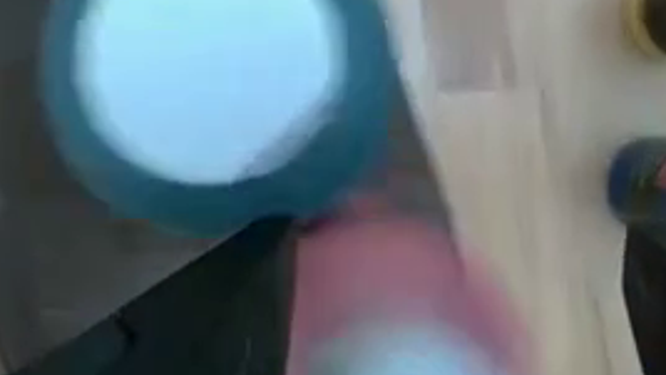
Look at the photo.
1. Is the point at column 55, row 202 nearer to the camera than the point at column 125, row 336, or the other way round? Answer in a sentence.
That would be the point at column 125, row 336.
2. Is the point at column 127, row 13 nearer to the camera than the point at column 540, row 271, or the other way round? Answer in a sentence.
That would be the point at column 127, row 13.
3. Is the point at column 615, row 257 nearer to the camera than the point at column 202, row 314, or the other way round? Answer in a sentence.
That would be the point at column 202, row 314.
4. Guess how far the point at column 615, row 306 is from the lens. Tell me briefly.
0.265 m.
